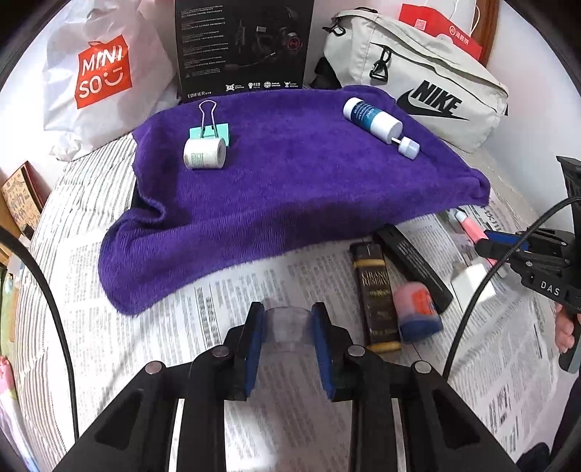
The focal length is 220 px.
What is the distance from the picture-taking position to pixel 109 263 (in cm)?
9.8

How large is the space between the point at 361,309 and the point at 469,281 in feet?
0.35

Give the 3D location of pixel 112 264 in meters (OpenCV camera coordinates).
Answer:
(-0.098, 0.007, 0.098)

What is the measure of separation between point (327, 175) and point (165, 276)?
154 millimetres

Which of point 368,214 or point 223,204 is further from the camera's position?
point 223,204

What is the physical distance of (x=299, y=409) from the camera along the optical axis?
0.10 meters

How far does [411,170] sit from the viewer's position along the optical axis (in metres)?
0.21

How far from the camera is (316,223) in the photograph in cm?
13.5

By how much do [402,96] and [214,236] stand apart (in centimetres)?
36.1

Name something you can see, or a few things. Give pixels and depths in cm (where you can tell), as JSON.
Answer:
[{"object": "clear plastic cup", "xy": [288, 323]}, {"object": "fuzzy purple towel", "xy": [291, 189], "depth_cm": 17.7}]

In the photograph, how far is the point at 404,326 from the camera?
10.8cm

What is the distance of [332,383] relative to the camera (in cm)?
6.4

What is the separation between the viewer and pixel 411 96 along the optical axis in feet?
0.83

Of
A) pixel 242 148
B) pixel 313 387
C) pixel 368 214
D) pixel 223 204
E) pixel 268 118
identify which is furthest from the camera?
pixel 268 118

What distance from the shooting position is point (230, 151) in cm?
20.1

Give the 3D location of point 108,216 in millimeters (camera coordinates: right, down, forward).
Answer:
(-170, -34, 160)

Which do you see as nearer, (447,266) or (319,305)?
(319,305)

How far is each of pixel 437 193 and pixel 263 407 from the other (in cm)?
20.5
